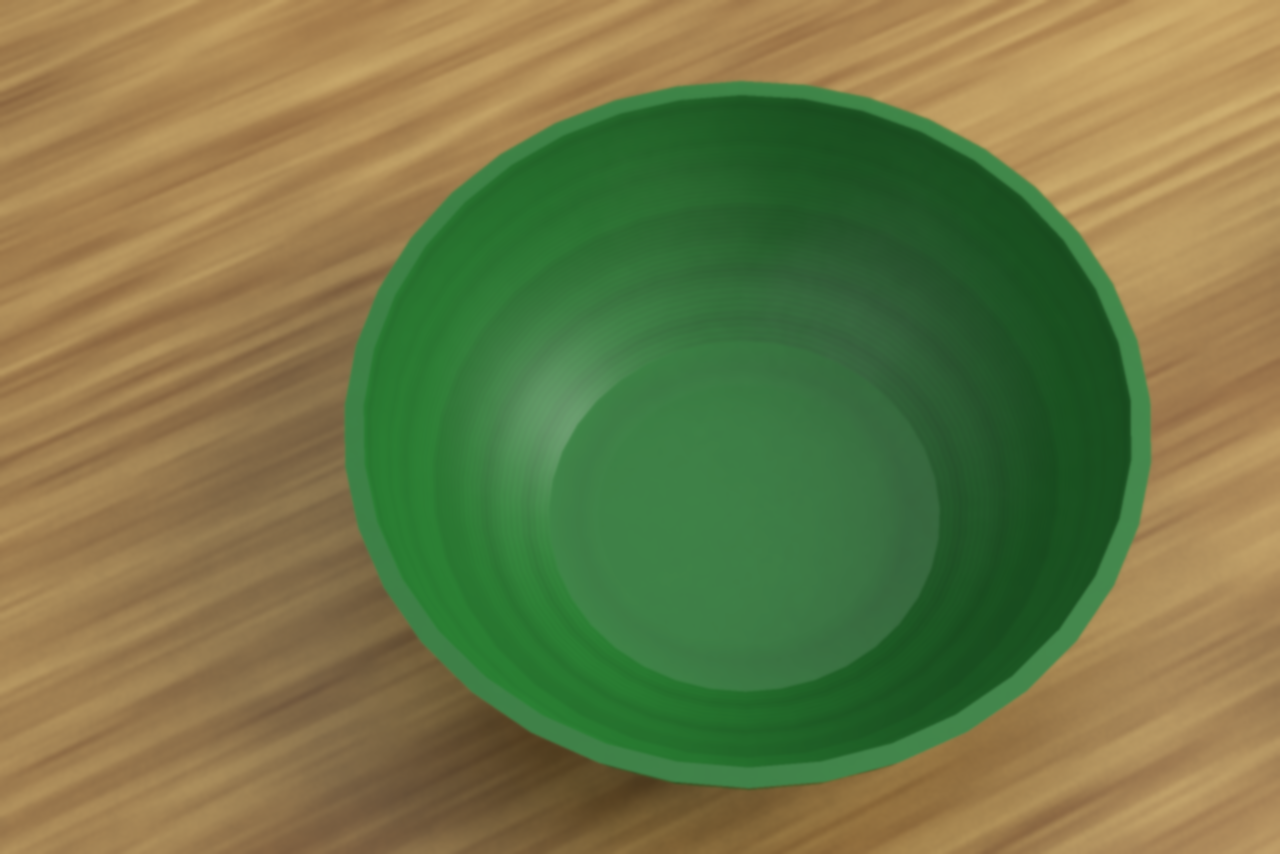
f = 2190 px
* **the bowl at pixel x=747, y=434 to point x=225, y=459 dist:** 0.09 meters
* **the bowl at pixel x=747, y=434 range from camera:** 0.38 meters
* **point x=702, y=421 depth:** 0.38 meters
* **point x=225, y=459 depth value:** 0.38 meters
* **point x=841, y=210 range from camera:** 0.38 meters
